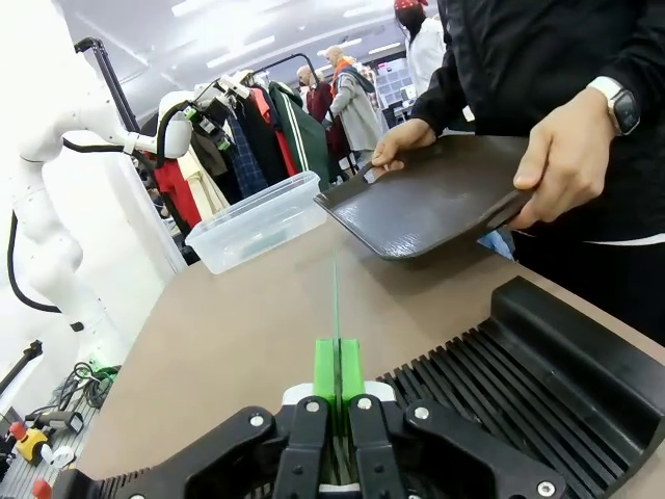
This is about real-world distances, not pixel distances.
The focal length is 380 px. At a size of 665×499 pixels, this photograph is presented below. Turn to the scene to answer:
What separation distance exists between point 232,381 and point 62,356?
1.318 metres

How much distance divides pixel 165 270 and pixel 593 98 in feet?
7.168

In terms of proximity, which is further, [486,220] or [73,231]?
[73,231]

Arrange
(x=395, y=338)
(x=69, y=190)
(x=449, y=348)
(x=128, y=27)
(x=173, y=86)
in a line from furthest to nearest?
(x=173, y=86), (x=128, y=27), (x=69, y=190), (x=395, y=338), (x=449, y=348)

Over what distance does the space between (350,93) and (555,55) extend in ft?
9.531

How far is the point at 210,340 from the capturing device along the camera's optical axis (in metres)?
0.526

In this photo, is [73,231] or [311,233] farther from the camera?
[73,231]

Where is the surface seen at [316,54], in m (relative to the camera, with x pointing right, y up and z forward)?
(-0.322, 3.934, 6.535)

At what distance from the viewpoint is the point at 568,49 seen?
1.067ft

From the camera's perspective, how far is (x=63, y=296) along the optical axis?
78.7 centimetres

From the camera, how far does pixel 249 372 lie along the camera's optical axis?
40.5 centimetres

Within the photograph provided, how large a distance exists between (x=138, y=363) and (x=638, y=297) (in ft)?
2.493

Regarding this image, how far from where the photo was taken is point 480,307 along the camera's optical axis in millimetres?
343

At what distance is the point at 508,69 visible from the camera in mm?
406

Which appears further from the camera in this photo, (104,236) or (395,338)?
(104,236)

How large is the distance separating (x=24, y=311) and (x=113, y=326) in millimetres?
713

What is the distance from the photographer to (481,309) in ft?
1.117

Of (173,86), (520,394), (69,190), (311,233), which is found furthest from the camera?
(173,86)

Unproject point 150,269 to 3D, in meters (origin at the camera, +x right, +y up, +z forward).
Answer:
(-1.015, -0.065, 1.917)

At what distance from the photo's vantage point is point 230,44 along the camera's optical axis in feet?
14.143

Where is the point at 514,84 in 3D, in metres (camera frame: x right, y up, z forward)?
(0.234, 0.223, 0.408)

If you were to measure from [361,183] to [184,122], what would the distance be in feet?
1.694

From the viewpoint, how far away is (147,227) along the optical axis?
6.683 feet
